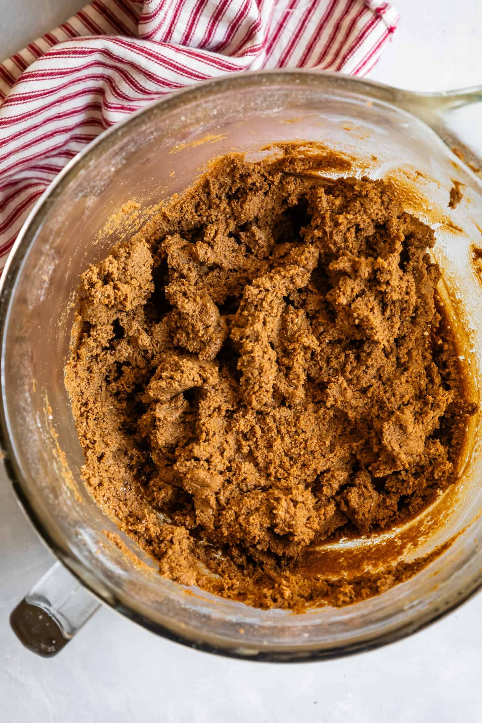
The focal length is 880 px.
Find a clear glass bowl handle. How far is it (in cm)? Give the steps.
Location: (52, 612)
Edges: (26, 647), (76, 580)
Span in the image = √((76 − 26)² + (647 − 580)²) = 84 px
True span ≈ 3.2 cm
Depth = focal length × true span / span in the image = 880 × 3.2 / 84 = 33.5 cm
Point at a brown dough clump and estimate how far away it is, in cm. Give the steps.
Location: (265, 380)
Edges: (229, 594), (294, 152)
Span in the image = √((294 − 229)² + (594 − 152)²) = 447 px
True span ≈ 18.9 cm
Depth = focal length × true span / span in the image = 880 × 18.9 / 447 = 37.2 cm
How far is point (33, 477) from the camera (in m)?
0.349
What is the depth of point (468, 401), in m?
0.392
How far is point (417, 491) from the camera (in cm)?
38.8
